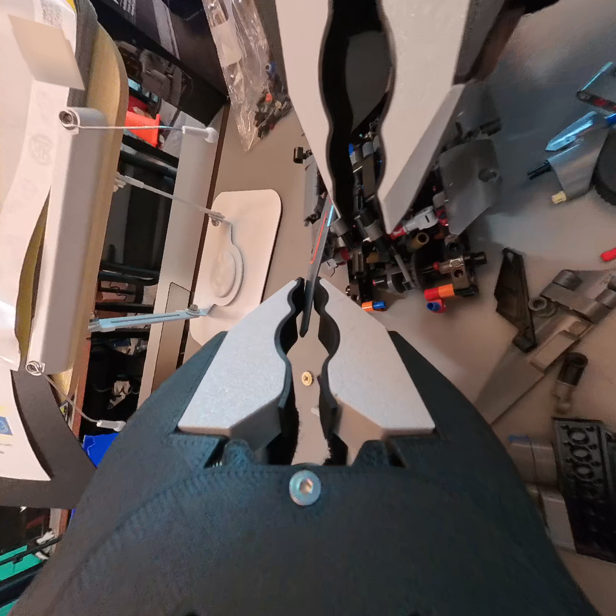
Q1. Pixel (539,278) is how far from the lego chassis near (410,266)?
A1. approx. 6.8 cm

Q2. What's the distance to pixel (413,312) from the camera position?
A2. approx. 18.7 cm

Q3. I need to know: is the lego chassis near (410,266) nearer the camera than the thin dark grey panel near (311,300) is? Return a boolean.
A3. false

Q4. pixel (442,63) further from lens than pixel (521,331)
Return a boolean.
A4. false

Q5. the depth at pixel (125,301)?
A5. approx. 272.6 cm

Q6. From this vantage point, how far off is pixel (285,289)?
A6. approx. 12.0 cm

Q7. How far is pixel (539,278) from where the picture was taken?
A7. approx. 14.3 cm

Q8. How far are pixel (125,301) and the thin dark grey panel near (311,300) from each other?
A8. approx. 323.1 cm

